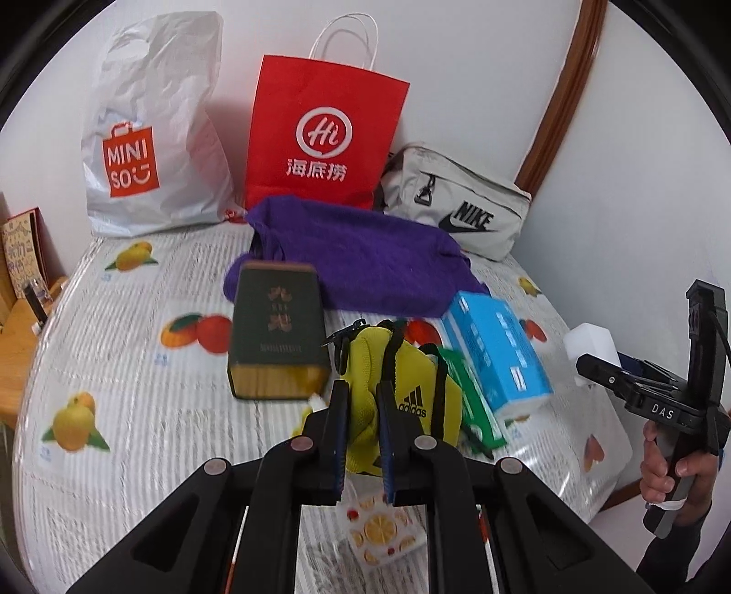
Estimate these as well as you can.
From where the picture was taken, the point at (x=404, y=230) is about 0.489 m away.
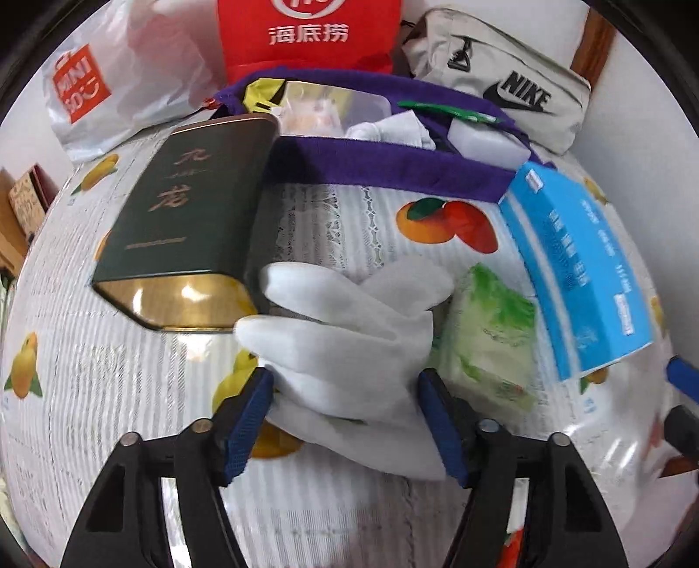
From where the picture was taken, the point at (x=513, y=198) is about 0.172 m away.
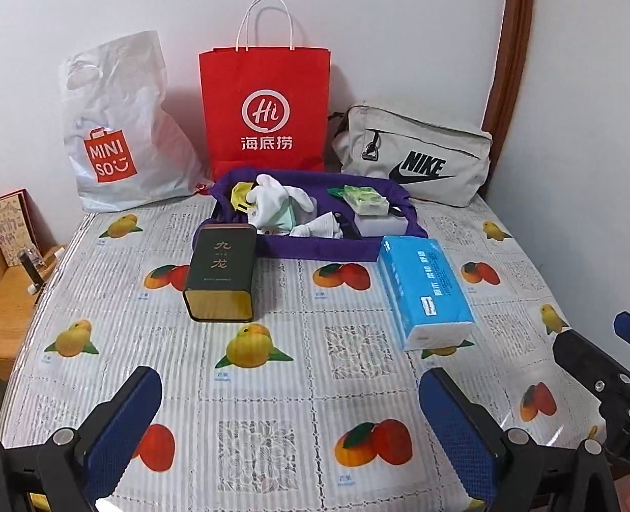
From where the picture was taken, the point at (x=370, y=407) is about 0.306 m away.
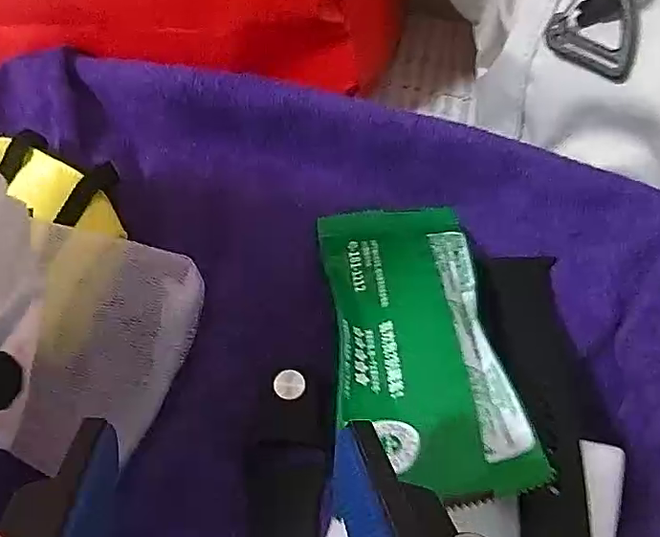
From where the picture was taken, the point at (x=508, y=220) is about 0.214 m away.
